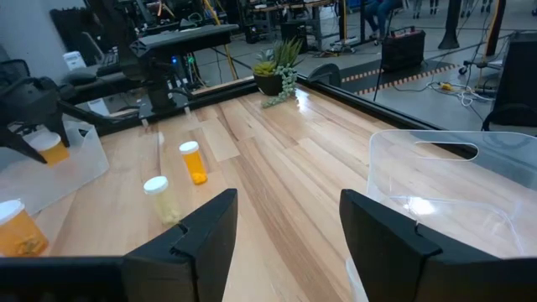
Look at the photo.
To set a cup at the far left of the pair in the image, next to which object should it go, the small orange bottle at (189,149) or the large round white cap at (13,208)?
The large round white cap.
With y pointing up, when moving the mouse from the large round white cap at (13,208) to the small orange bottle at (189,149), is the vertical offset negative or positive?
Positive.
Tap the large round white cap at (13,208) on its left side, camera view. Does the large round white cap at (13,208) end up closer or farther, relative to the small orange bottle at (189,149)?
Closer.
